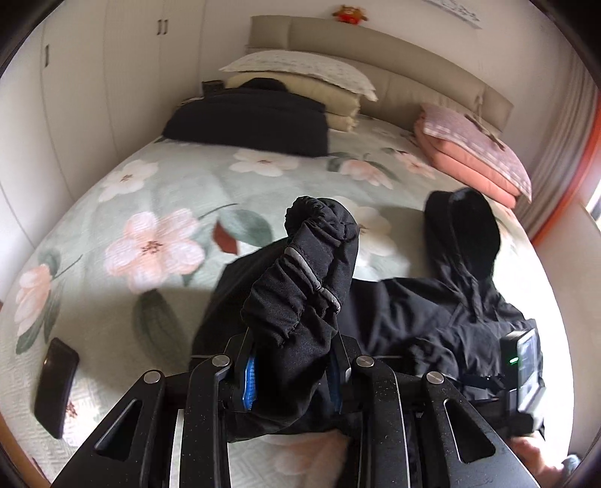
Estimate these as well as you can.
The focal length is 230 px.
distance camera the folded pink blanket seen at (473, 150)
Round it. 76 centimetres
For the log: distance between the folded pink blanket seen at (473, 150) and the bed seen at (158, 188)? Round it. 124 centimetres
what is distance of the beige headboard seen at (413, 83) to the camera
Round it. 101 centimetres
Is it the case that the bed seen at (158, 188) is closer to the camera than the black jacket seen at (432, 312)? No
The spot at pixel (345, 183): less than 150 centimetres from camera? Yes
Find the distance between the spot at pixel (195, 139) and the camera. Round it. 65 centimetres
